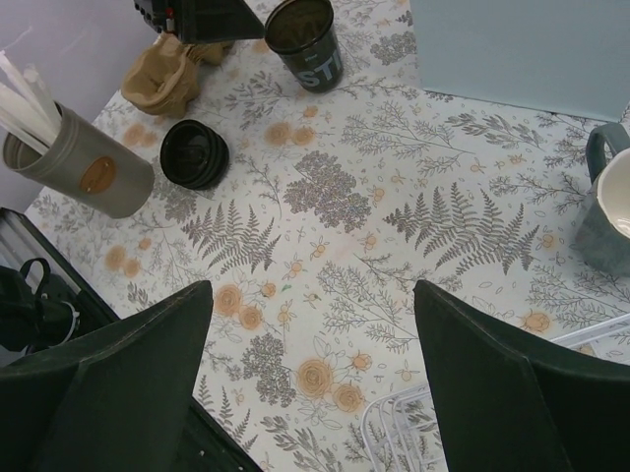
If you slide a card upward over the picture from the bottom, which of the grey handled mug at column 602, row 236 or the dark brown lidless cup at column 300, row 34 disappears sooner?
the grey handled mug

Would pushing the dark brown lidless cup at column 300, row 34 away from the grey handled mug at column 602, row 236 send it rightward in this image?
no

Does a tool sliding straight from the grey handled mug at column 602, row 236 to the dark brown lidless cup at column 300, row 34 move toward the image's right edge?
no

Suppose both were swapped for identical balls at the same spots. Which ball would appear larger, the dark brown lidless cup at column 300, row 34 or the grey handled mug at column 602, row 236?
the grey handled mug

